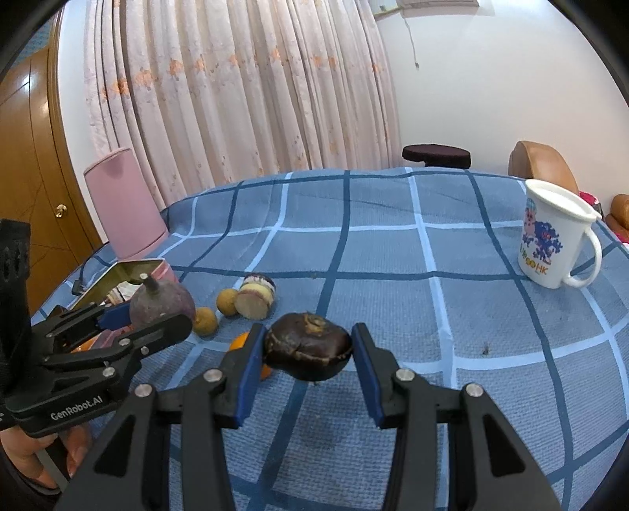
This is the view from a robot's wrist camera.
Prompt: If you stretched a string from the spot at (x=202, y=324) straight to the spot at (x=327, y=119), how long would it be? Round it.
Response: 171 cm

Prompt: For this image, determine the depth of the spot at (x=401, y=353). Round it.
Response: 16 cm

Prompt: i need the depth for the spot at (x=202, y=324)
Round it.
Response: 20 cm

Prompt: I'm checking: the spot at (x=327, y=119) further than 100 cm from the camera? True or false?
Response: true

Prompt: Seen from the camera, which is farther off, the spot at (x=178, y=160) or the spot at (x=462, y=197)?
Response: the spot at (x=178, y=160)

